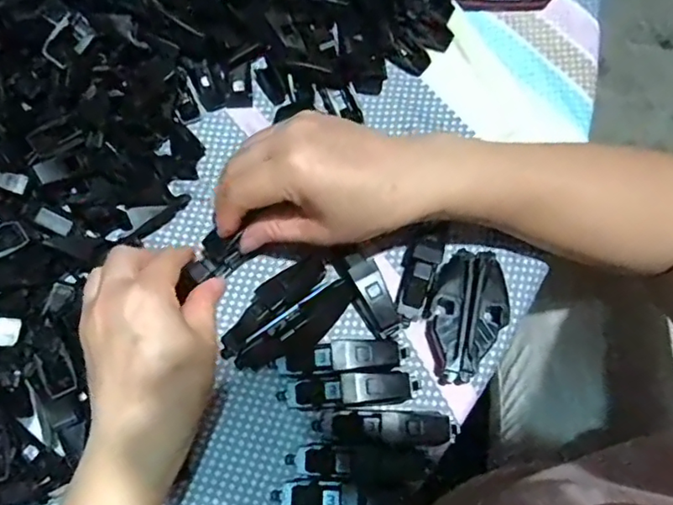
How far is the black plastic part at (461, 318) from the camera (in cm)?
32.9
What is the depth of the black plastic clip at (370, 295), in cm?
32.7
